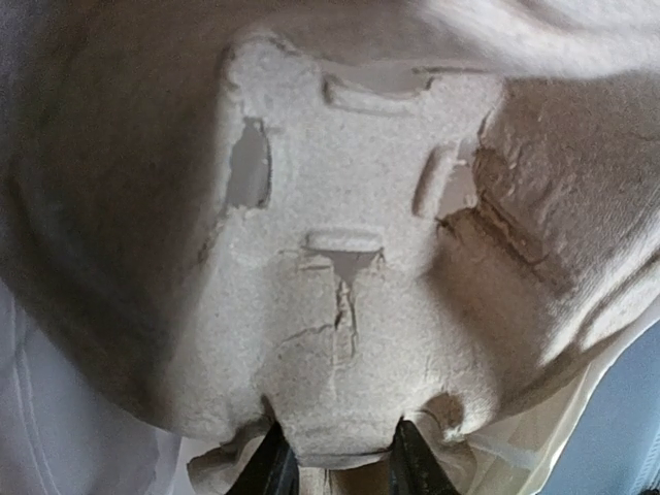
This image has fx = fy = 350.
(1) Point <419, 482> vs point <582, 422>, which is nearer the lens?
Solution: point <419, 482>
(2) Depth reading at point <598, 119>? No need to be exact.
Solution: approx. 61 mm
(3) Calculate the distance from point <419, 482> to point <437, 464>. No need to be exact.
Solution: approx. 7 mm
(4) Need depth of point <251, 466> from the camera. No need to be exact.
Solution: approx. 67 mm
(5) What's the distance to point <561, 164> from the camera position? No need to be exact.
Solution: approx. 60 mm
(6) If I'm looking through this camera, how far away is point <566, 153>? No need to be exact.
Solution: approx. 60 mm
